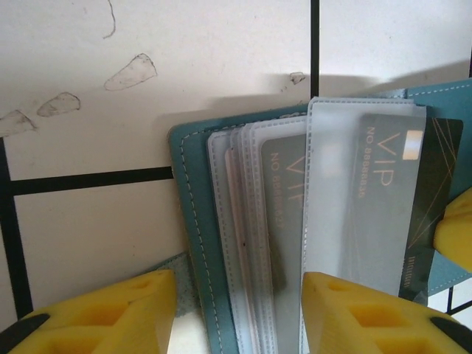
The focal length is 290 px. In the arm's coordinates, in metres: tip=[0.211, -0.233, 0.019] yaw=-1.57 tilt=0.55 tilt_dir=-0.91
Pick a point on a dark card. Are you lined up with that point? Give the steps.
Dark card: at (435, 192)
Going straight down, the gripper lands at: (234, 280)
Offset right in the image ≈ 0.087 m
Offset up in the image ≈ 0.025 m
Image right, in the arm's axes = (cos(yaw), sin(yaw)) = (cos(-1.57), sin(-1.57)) = (0.001, -1.000)
Image up, in the arm's axes = (-sin(yaw), cos(yaw)) = (1.000, 0.001)
Move = offset right × image right + offset up × image up = 0.087 × (0.001, -1.000) + 0.025 × (1.000, 0.001) = (0.025, -0.087) m
Target = tip + move = (0.211, -0.233) + (0.025, -0.087) = (0.236, -0.320) m
Length of the move = √(0.025² + (-0.087)²) = 0.091 m
Lined up (within 0.02 m)? 0.091 ≥ 0.02, so no
